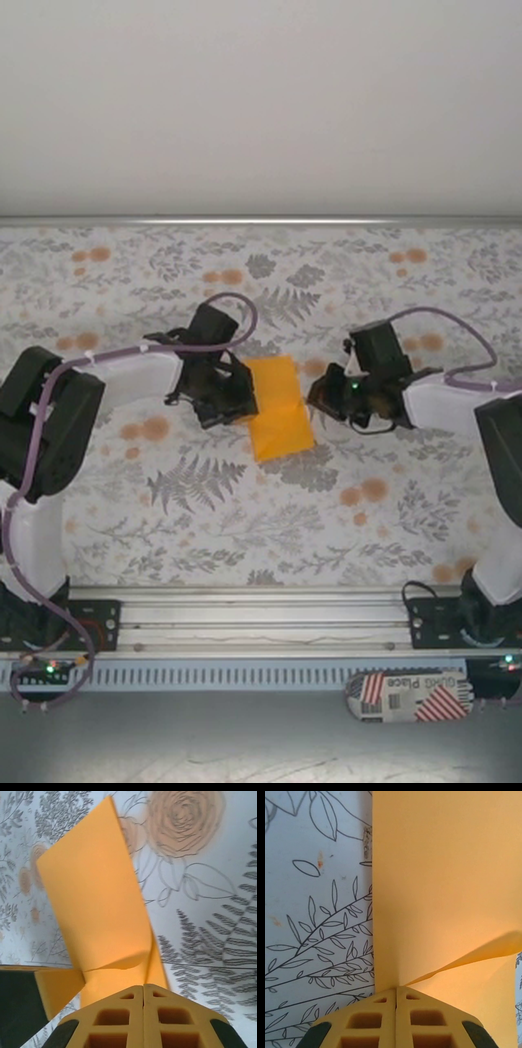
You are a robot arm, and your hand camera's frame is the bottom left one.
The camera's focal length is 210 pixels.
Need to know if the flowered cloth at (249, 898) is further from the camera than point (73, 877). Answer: No.
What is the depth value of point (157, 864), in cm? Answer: About 10.8 centimeters.
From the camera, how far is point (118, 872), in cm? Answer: About 12.9 centimeters.
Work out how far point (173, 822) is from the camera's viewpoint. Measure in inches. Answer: About 3.9 inches.
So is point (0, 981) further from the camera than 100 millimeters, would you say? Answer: Yes.
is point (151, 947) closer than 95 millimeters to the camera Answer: No.
